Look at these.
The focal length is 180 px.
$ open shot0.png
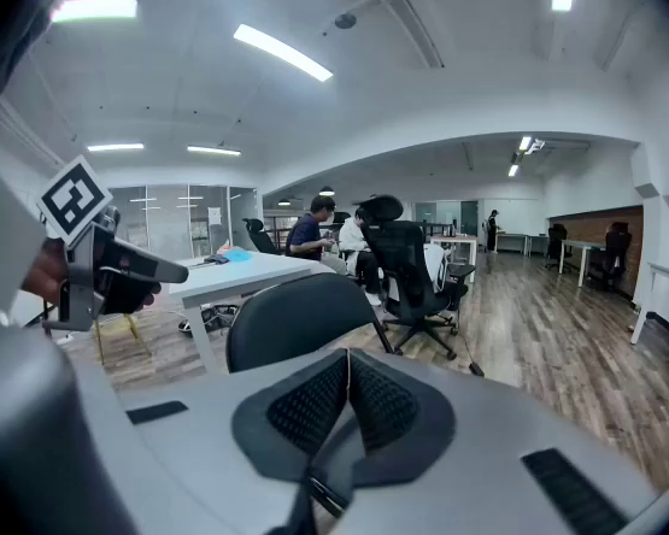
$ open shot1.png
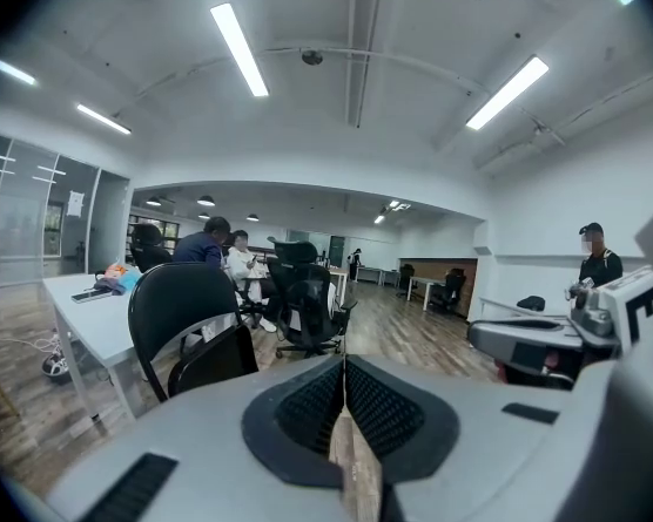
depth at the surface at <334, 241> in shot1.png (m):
5.9
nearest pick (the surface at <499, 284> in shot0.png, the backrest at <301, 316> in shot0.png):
backrest at <301, 316> in shot0.png
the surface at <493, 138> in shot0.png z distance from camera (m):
1.6
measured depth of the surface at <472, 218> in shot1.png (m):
2.8
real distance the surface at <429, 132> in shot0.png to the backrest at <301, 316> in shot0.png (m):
3.1
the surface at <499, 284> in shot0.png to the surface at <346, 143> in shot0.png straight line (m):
3.8
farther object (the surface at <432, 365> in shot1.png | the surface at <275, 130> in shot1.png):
surface at <275, 130> in shot1.png
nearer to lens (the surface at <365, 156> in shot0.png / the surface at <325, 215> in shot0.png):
surface at <325, 215> in shot0.png
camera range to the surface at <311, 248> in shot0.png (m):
1.8
